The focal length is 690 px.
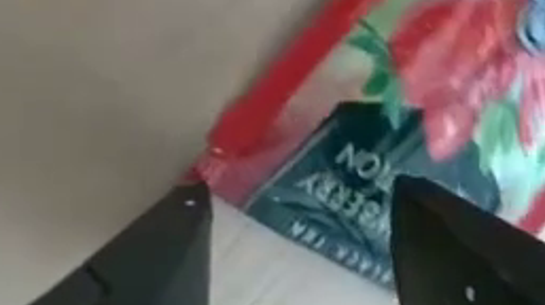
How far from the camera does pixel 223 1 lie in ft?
0.298

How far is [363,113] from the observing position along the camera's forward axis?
0.105 m

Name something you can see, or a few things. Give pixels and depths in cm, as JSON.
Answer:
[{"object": "flat red paper tea sachet", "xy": [476, 70], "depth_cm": 10.9}]

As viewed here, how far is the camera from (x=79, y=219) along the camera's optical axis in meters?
0.096

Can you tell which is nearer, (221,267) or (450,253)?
(450,253)

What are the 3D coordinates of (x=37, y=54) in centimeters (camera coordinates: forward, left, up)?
(8.4, 3.0, 1.2)

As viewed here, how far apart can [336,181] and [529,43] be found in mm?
39

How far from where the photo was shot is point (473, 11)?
10.5 centimetres

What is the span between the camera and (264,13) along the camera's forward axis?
94 mm

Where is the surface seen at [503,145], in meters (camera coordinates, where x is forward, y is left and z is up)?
(0.116, -0.038, 0.002)

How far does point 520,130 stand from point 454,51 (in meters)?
0.020

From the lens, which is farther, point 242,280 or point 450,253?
point 242,280

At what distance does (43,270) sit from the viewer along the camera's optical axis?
98 millimetres

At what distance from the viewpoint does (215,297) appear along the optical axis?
11.2 centimetres

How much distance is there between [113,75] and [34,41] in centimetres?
1.1

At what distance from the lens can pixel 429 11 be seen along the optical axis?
0.102 m
